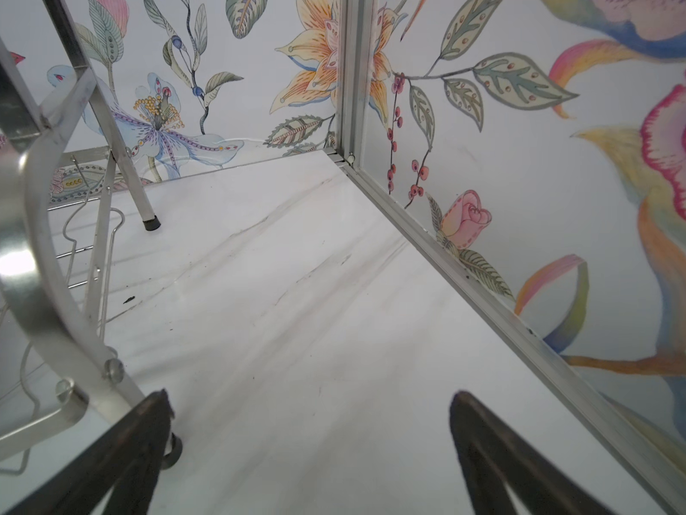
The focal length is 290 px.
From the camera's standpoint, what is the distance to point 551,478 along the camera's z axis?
0.068 metres

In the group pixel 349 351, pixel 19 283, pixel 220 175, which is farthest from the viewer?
pixel 220 175

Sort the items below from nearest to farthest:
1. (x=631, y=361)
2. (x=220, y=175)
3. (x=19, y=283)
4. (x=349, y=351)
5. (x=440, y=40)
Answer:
1. (x=19, y=283)
2. (x=349, y=351)
3. (x=631, y=361)
4. (x=440, y=40)
5. (x=220, y=175)

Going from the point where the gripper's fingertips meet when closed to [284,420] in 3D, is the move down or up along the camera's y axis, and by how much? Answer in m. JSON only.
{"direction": "down", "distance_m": 0.048}

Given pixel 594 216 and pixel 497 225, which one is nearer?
pixel 594 216

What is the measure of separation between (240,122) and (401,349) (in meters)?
0.386

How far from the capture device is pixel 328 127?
19.19 inches

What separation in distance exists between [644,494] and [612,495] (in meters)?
0.016

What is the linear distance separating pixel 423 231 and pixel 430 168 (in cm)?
7.7

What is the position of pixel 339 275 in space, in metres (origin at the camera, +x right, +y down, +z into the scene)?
(-0.005, 0.015, 0.265)

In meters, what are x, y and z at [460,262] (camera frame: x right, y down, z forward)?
(0.134, 0.004, 0.357)

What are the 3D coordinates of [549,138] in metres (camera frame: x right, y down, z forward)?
(0.156, -0.086, 0.240)

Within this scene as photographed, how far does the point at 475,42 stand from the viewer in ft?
0.880

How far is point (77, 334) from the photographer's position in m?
0.090

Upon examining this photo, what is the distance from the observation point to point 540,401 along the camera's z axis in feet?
0.662

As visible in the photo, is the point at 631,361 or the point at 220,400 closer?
the point at 220,400

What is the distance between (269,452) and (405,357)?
0.106 metres

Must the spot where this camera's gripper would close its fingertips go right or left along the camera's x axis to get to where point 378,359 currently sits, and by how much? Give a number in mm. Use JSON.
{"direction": "right", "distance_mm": 37}

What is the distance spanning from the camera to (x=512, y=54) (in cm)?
24.4

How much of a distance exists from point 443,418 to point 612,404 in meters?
0.156

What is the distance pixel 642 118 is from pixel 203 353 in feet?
1.036

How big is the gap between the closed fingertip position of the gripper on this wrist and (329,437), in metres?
0.096

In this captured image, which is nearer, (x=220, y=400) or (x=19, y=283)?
(x=19, y=283)

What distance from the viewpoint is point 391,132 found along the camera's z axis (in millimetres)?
410

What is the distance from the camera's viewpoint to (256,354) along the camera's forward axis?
0.207m

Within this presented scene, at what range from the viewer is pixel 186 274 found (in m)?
0.255

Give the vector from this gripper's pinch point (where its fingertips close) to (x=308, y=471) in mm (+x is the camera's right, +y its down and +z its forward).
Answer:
(-6, 64, 67)
